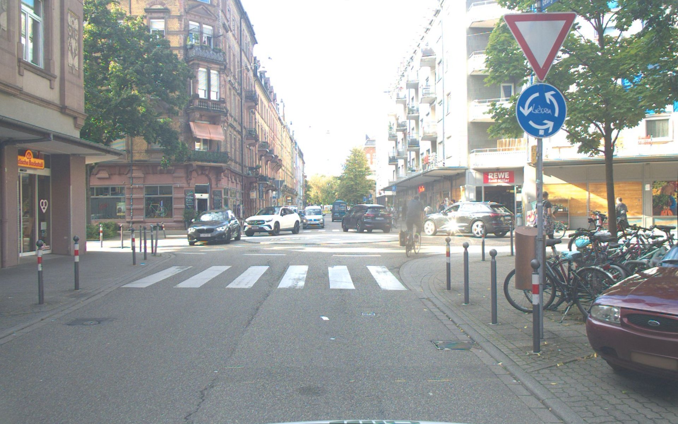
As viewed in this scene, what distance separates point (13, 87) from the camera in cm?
1387

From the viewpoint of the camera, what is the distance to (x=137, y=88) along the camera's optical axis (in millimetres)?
34971

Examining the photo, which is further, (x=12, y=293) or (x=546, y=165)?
(x=546, y=165)

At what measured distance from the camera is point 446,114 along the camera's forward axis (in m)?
38.3

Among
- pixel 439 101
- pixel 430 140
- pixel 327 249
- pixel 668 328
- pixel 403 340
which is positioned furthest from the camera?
pixel 430 140

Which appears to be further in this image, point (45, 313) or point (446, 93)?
point (446, 93)

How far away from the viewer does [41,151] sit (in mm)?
16107

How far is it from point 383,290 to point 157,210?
105 feet

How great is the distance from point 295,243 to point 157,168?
66.5 ft

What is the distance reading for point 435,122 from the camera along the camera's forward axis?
4423cm

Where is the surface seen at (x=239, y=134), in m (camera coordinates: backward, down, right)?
(-50.65, -6.29, -9.31)

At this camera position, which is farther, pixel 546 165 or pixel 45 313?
pixel 546 165

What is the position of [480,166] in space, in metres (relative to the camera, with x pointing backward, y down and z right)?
(-33.82, -2.36, 8.06)

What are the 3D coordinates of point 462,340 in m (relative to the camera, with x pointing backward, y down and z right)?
(-6.63, 1.46, 1.38)

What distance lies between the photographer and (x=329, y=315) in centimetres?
822

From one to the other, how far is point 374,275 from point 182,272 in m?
4.51

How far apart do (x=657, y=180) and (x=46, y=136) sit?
28.8 meters

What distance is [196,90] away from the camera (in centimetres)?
3932

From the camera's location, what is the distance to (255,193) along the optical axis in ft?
185

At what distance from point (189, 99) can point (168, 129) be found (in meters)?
2.25

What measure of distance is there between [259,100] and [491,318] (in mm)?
61791

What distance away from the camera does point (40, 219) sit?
54.4 ft

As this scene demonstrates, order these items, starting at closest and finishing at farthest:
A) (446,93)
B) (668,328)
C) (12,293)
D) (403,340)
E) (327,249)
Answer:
1. (668,328)
2. (403,340)
3. (12,293)
4. (327,249)
5. (446,93)
